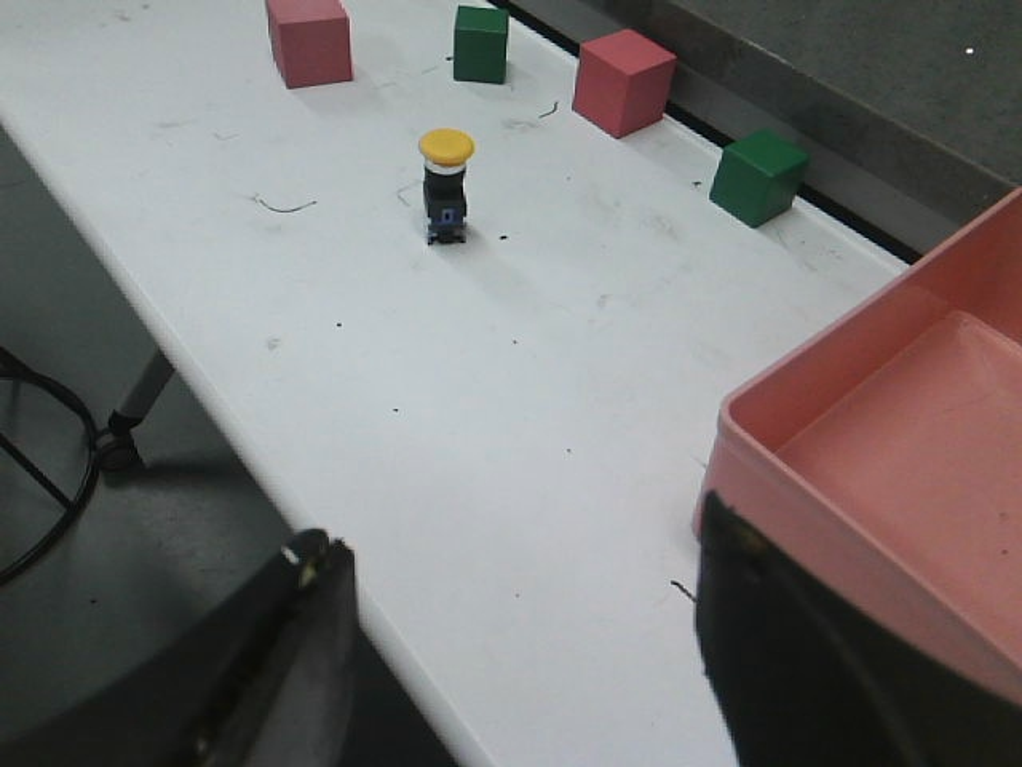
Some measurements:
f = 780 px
Planning a pinch grasp on the red cube near <623, 80>: how wide is it? Roughly is fine. -> 0.08 m
Planning a pinch grasp on the green cube near <760, 168>: how wide is it? Roughly is fine. -> 0.07 m
Need depth of the pink bin near <867, 454> from the camera. Roughly is fine. -> 0.48 m
What's the distance between the green cube near <760, 168> and the red cube near <623, 80>? Roughly is fine. -> 0.14 m
Looking at this photo, what's the depth of the green cube near <760, 168>? Roughly is fine. -> 0.60 m
Along the viewing direction, how far away is the red cube near <623, 80>? Roughly is fine. -> 0.66 m
